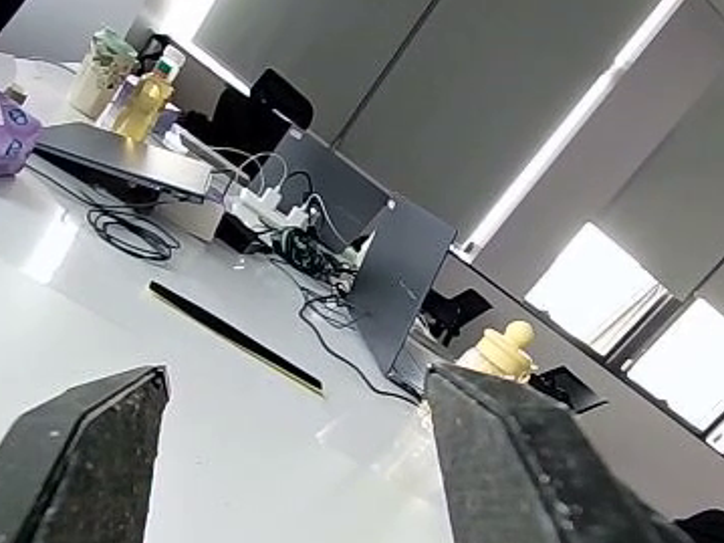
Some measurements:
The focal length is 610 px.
what's the gap in depth from the point at (7, 321) to the point at (9, 138)
Answer:
Approx. 7.1 in.
Could you tell me how far apart the point at (7, 321) and the point at (79, 336) really are?
Answer:
Approx. 2.2 in.
How far from the camera would you say the point at (253, 336) is?
Answer:
Approx. 26.6 in.
Which of the two, the point at (63, 315) or the point at (126, 97), is further from the camera?
Answer:
The point at (126, 97).
